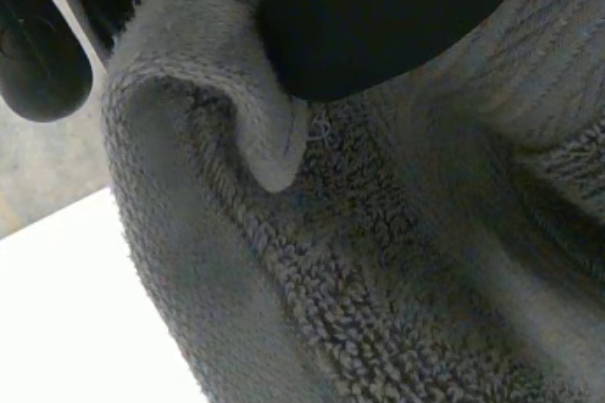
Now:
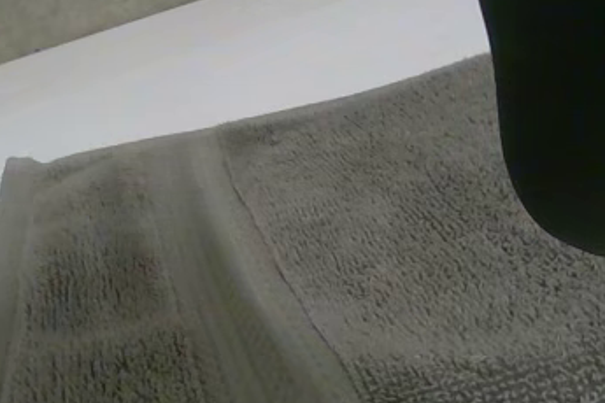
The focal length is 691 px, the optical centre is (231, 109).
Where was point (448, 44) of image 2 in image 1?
out of view
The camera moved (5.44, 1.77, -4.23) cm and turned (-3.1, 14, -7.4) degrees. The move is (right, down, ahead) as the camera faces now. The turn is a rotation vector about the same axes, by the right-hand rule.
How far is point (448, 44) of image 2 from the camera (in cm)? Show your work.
In image 1: out of view, so can't triangulate
Depth by eye ≈ 43.0 cm
